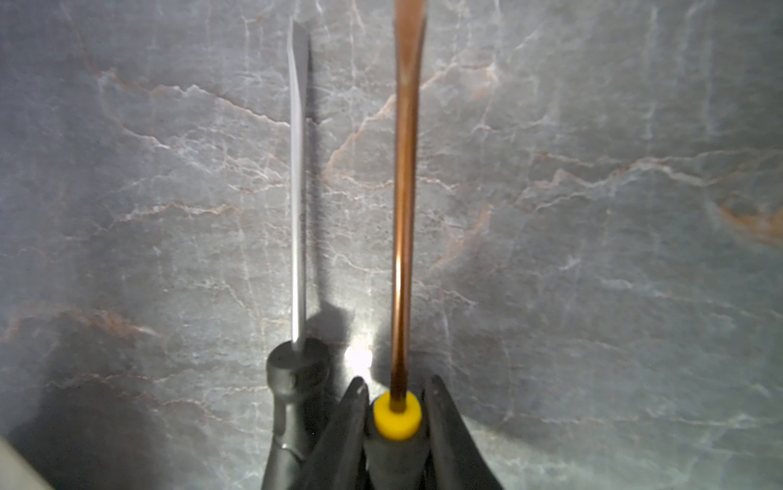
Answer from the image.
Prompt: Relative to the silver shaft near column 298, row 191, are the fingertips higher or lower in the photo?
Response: Lower

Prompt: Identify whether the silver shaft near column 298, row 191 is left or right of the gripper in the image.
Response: Left

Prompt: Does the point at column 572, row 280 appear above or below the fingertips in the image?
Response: Above

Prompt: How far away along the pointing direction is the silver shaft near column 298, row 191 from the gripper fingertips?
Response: 30 millimetres

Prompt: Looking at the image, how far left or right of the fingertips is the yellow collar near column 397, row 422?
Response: 1 millimetre right

